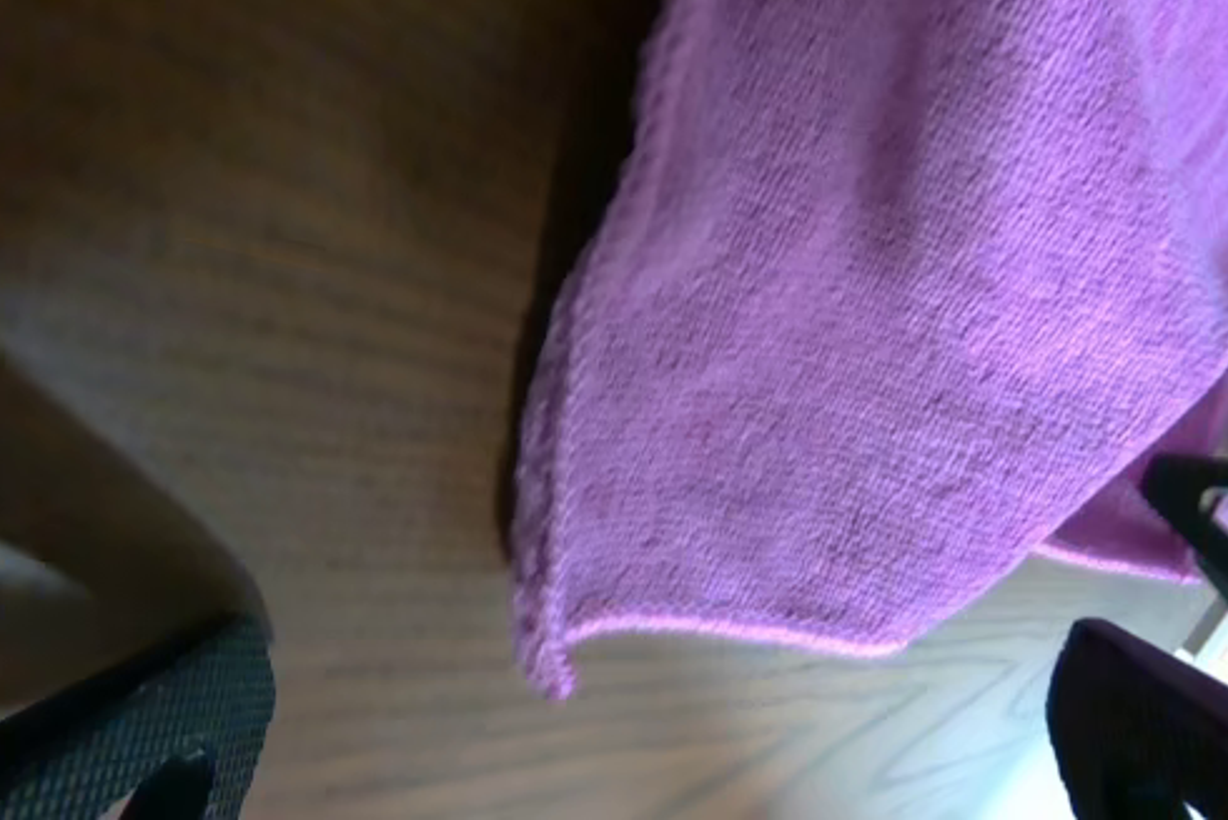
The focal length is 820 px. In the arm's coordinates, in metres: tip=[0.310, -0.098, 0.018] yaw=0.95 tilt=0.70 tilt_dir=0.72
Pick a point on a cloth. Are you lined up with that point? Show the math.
Cloth: pixel (993, 119)
Spot straight below the gripper: (519, 524)
Offset right in the image: about 0.073 m
Offset up in the image: about 0.046 m
Image right, in the arm's axes = (cos(yaw), sin(yaw)) = (cos(0.95), sin(0.95)) = (0.582, 0.813)
Image up, in the arm's axes = (-sin(yaw), cos(yaw)) = (-0.813, 0.582)
Move = offset right * image right + offset up * image up = 0.073 * (0.582, 0.813) + 0.046 * (-0.813, 0.582) = (0.005, 0.086) m
Goal = tip + move = (0.310, -0.098) + (0.005, 0.086) = (0.315, -0.012) m
Distance to move = sqrt(0.005^2 + 0.086^2) = 0.086 m
Lined up (within 0.02 m)? 0.086 >= 0.02, so no
